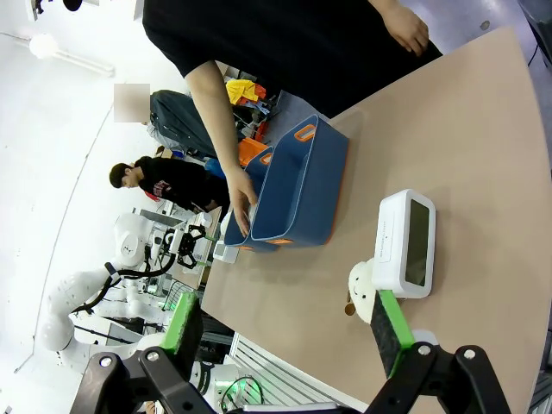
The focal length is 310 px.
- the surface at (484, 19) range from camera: 1313 mm
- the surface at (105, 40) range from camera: 3946 mm
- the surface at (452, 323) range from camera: 323 mm
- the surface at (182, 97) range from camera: 2018 mm
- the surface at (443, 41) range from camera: 1614 mm
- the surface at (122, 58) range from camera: 4296 mm
